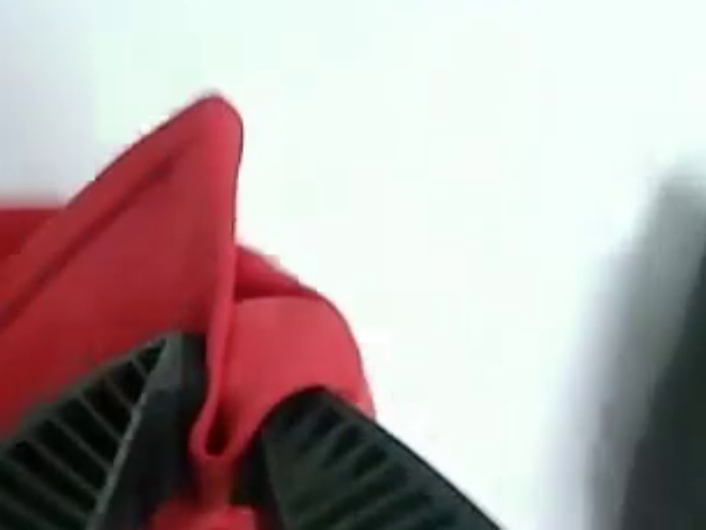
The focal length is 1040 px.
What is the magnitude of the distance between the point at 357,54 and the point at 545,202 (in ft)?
0.263

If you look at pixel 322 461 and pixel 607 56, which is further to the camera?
pixel 607 56

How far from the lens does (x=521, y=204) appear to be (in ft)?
1.146

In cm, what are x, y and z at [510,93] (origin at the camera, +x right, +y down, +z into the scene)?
(5.4, -5.9, 36.0)

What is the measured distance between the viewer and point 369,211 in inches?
13.38

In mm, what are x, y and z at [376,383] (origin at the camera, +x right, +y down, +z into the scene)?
(7, 36, 325)

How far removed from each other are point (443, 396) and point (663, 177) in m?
0.109

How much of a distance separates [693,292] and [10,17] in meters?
0.236

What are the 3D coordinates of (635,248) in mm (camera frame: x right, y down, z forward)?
(92, -6, 351)

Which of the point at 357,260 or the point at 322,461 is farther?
the point at 357,260

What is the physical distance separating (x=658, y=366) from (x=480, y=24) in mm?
129

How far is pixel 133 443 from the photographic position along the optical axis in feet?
0.372

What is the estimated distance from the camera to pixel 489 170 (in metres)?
0.351

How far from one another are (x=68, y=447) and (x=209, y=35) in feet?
0.846

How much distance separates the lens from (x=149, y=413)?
12.0cm

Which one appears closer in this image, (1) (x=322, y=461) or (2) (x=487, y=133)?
(1) (x=322, y=461)

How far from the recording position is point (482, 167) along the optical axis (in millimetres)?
351

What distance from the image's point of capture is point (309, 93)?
0.348 m

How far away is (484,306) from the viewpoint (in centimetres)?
33.7

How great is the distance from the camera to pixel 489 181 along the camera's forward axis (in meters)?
0.350

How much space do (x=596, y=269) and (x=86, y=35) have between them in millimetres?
185
